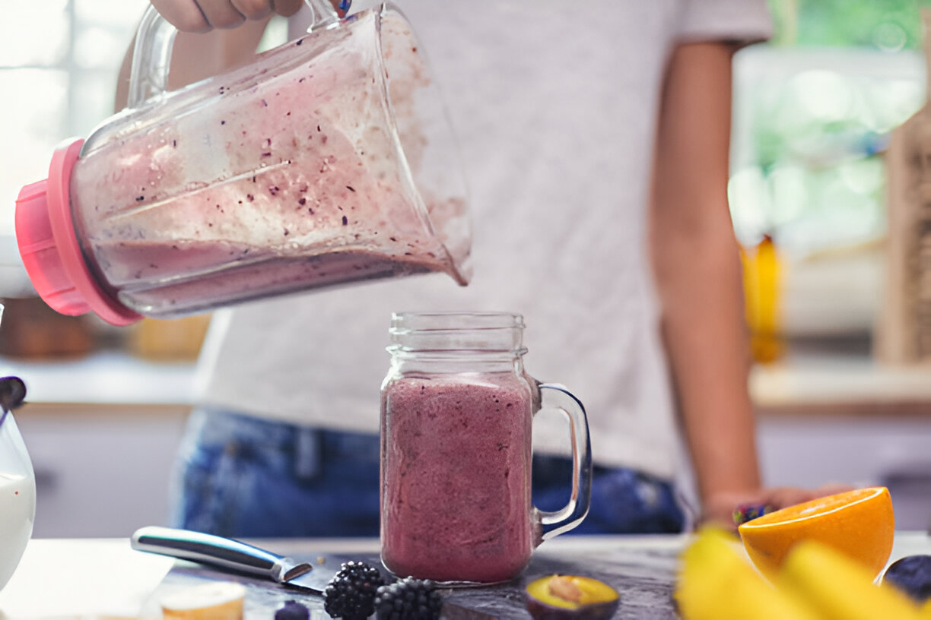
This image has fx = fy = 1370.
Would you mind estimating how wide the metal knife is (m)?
0.017
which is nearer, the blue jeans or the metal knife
metal knife
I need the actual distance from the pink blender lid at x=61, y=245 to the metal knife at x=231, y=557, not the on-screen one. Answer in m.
0.194
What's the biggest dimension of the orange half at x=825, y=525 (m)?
0.079
